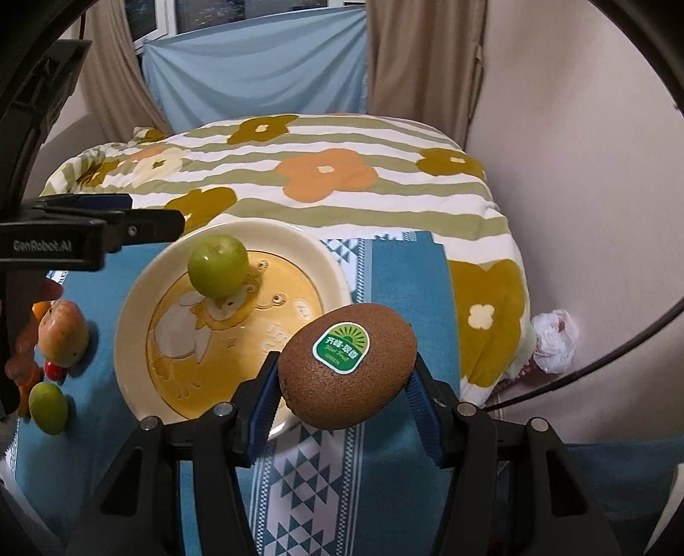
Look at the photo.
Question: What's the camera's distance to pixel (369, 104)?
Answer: Approximately 1067 millimetres

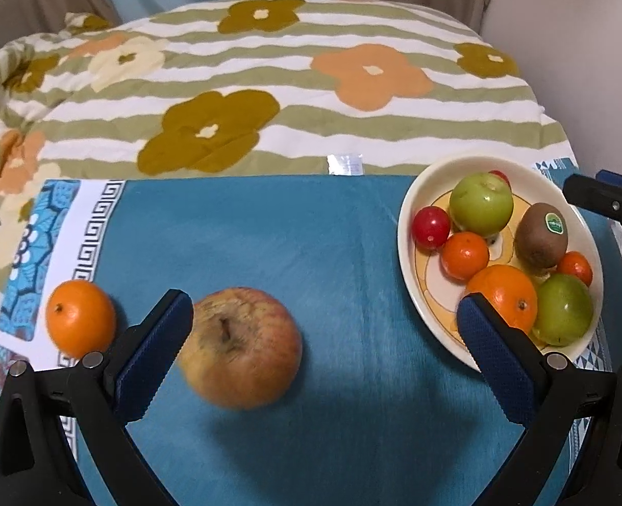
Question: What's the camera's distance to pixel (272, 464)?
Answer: Approximately 174 millimetres

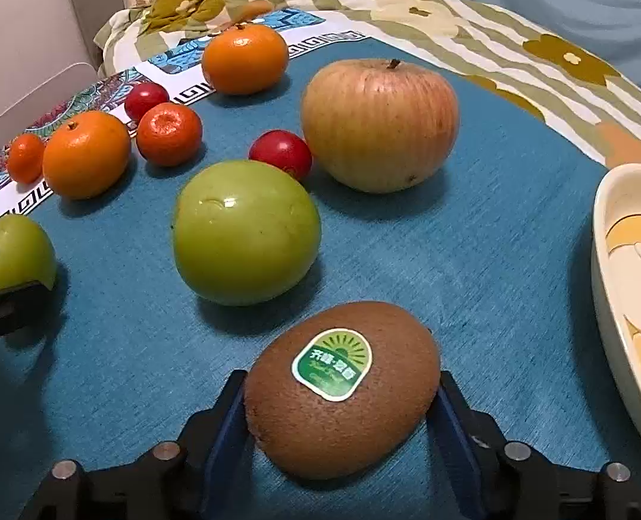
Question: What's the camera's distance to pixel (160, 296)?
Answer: Approximately 150 millimetres

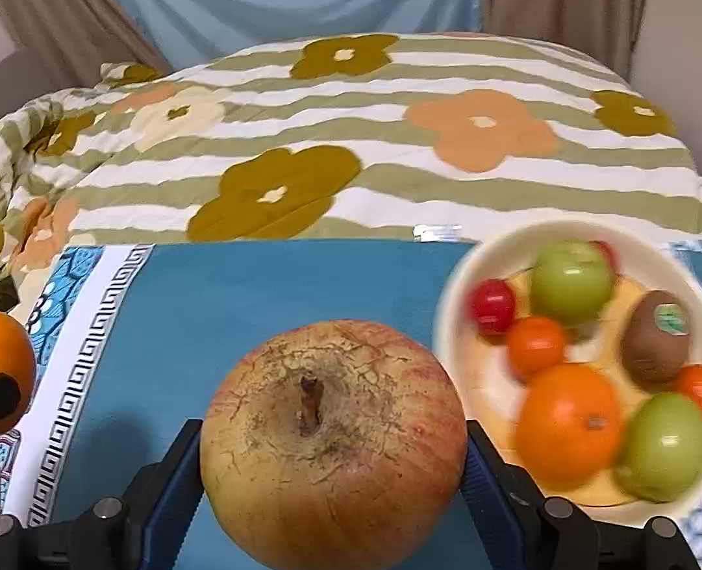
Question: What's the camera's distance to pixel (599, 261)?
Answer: Approximately 193 millimetres

